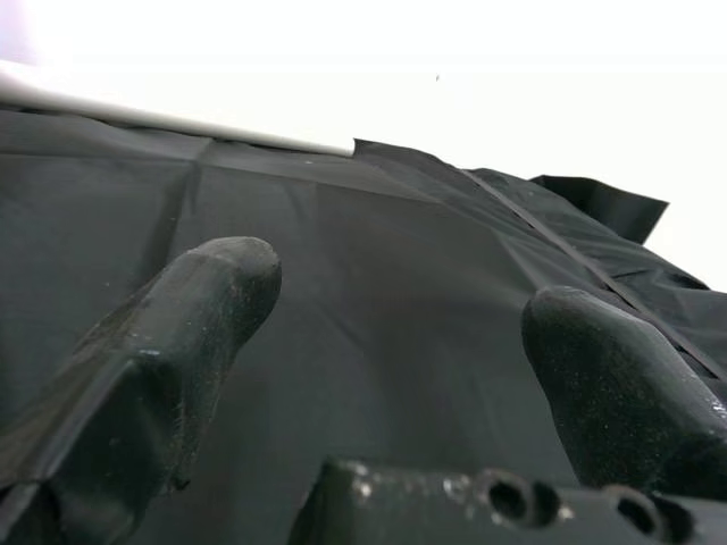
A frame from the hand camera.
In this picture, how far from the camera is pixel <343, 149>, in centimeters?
52.4
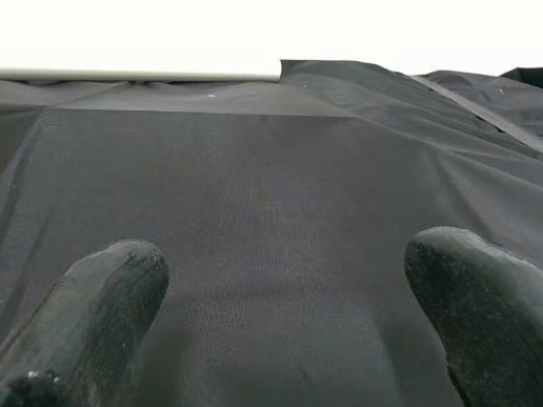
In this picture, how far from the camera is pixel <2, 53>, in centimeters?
35.3
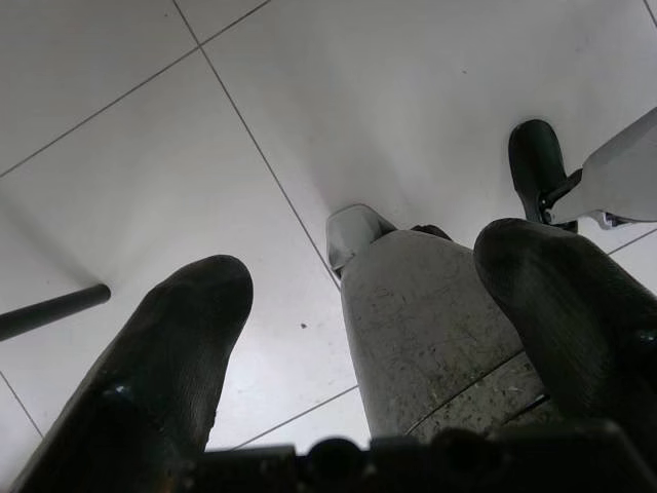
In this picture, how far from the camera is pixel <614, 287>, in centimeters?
6.5
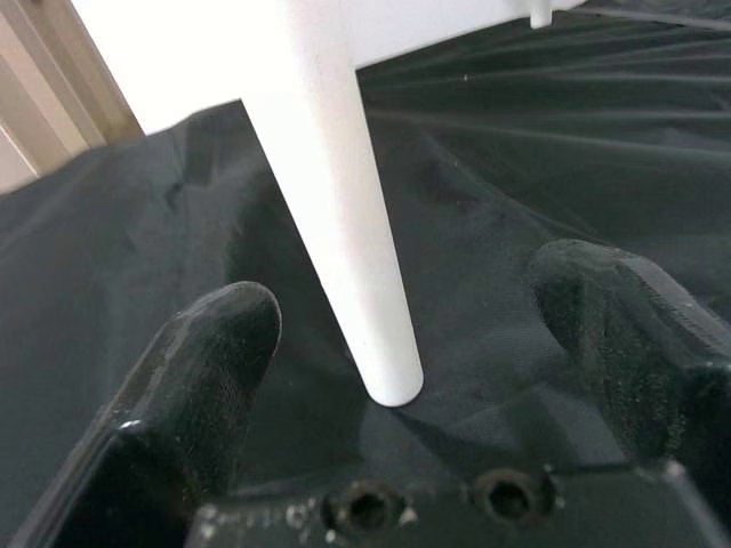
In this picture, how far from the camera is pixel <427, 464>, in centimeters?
16.5
